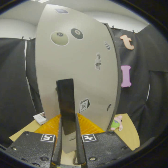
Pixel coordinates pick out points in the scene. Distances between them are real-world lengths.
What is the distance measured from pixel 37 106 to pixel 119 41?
1640 mm

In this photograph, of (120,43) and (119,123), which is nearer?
(119,123)

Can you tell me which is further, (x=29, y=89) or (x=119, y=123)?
(x=29, y=89)

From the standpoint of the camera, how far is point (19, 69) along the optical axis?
0.749 meters

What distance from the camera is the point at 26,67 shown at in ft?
2.862

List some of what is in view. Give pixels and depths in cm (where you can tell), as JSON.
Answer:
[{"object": "orange ribbed mat", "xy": [90, 127]}, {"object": "small white box", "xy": [40, 118], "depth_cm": 58.4}, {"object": "soft plush toy", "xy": [116, 124], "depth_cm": 49.9}, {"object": "cabinet door", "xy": [77, 70]}]

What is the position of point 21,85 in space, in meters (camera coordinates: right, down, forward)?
(-0.869, 0.030, 0.791)

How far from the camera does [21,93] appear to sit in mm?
782

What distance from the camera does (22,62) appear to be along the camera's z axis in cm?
78.9

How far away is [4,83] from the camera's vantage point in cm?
54.3

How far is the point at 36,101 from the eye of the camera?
966 mm

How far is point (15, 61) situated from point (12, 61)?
2.24 inches

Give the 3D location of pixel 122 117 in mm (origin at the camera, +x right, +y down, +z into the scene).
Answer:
(448, 411, 662)

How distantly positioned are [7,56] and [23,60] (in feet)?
0.961

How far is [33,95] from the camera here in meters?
0.945

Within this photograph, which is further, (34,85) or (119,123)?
(34,85)

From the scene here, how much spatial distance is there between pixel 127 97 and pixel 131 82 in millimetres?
222

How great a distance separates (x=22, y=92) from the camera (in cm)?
79.4
